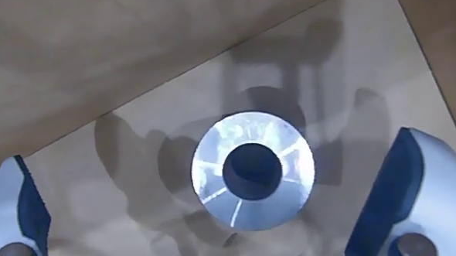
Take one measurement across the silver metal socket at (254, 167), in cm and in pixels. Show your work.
True span ≈ 4.0 cm
Edges: (223, 224), (282, 119)
Span in pixels = sqrt((282 - 223)^2 + (224 - 119)^2) = 120 px
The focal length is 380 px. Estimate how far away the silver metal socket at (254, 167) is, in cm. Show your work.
Distance from the camera = focal length * true span / span in pixels = 380 * 4.0 / 120 = 12.7 cm
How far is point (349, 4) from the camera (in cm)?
16.7
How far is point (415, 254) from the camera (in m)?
0.072
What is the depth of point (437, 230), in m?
0.079
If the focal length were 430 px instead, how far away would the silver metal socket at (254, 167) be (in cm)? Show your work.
Distance from the camera = focal length * true span / span in pixels = 430 * 4.0 / 120 = 14.3 cm
